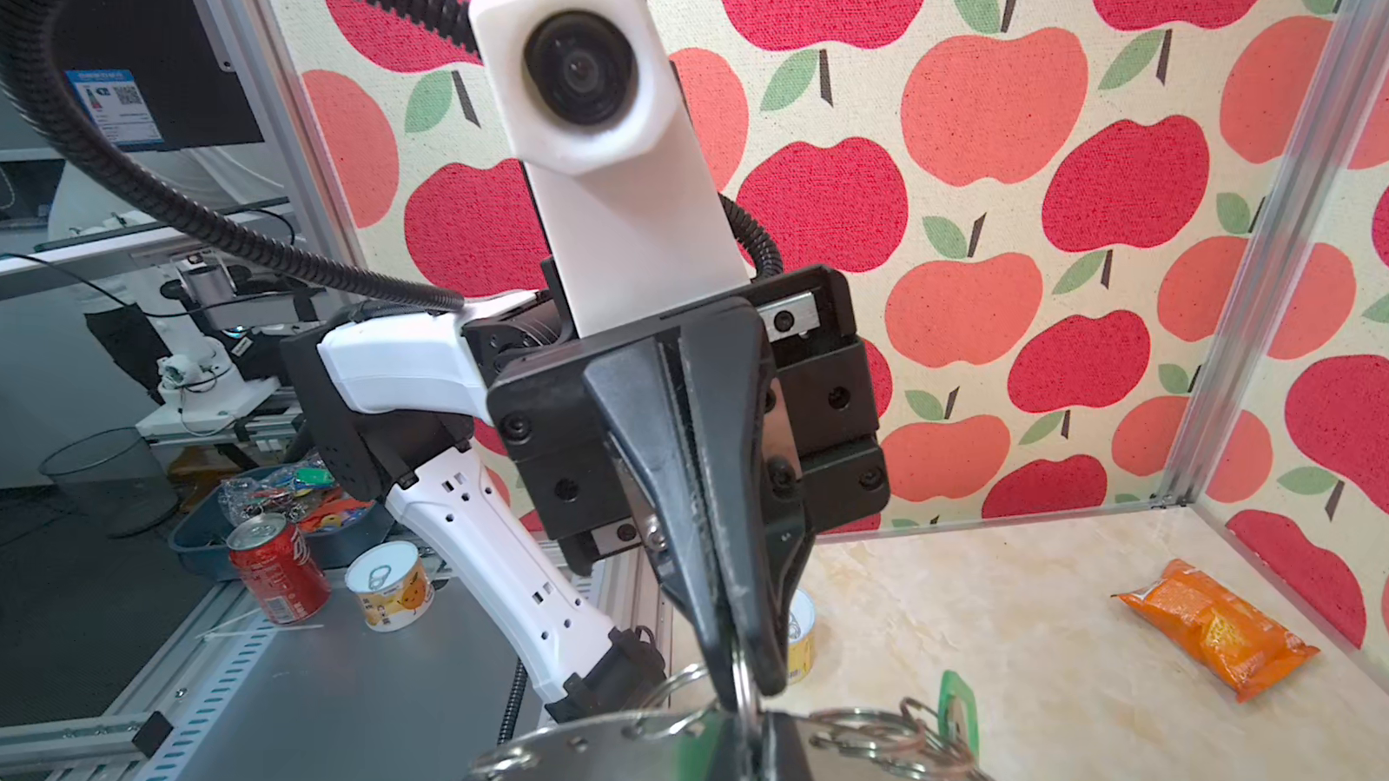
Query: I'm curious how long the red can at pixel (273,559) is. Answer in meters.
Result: approx. 0.123 meters
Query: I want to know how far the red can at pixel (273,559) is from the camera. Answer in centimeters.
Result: approx. 64.6 centimeters
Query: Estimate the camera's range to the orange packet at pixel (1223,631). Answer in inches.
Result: approx. 22.9 inches
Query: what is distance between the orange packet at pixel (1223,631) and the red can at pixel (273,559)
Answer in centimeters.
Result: approx. 100.3 centimeters
